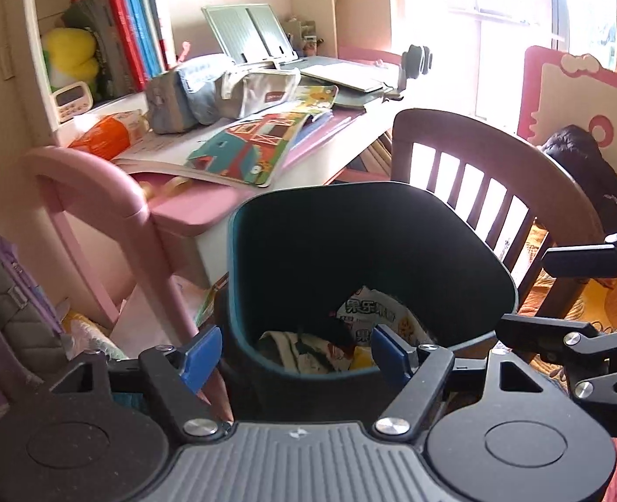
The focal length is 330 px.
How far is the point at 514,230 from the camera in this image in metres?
0.415

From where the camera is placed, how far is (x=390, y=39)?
1.074 meters

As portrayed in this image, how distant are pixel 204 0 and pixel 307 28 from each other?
0.460m

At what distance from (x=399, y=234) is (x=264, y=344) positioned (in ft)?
0.653

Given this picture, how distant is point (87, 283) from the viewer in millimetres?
683

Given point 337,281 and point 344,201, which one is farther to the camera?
point 337,281

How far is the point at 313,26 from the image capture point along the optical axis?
3.527 feet

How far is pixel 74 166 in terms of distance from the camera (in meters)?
0.320

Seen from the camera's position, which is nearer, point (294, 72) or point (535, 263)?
point (535, 263)

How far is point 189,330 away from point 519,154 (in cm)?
53.4

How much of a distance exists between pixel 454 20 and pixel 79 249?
9.411 feet

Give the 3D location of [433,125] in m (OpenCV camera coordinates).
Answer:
(0.215, -0.214, 0.503)

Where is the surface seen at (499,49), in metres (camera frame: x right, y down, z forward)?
(1.561, -1.615, 1.934)

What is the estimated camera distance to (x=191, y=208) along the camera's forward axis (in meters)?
0.330

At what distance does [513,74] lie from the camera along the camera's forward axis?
1.991 meters

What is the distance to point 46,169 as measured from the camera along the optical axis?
40.1 centimetres

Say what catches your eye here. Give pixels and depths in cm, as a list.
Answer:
- orange packet (102, 136): 41.0 cm
- dark wooden chair (489, 166): 43.5 cm
- dark teal trash bin (467, 276): 29.7 cm
- pink desk (196, 210): 32.7 cm

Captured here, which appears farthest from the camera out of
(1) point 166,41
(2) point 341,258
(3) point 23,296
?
(1) point 166,41
